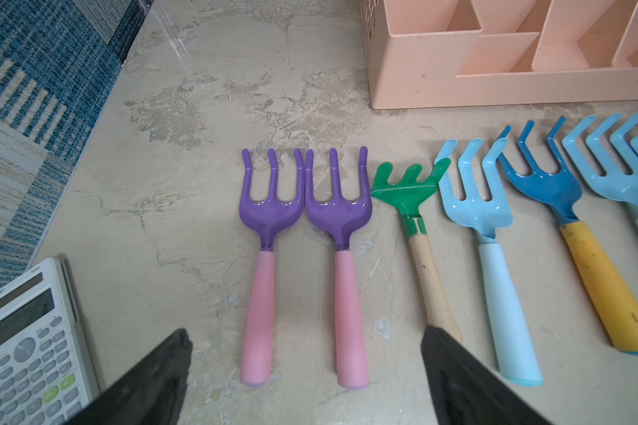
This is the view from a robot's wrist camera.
Gripper needs to face the peach file organiser at pixel x=452, y=52. What's the shift across and up/down in cm? Use a full sentence.
To face the peach file organiser at pixel x=452, y=52 head-on, the hand should translate 14 cm right and 11 cm up.
to reach the glossy purple rake at pixel x=267, y=216 do the jaws go right? Return a boolean.
False
You're trying to reach the calculator at pixel x=38, y=370. Move left or right? Use a full sentence.
For alignment with the calculator at pixel x=38, y=370, the direction of travel is left.
If the gripper moves 40 cm in the direction it points, is it still short of the glossy purple rake at pixel x=267, y=216, or not? Return a boolean.
False
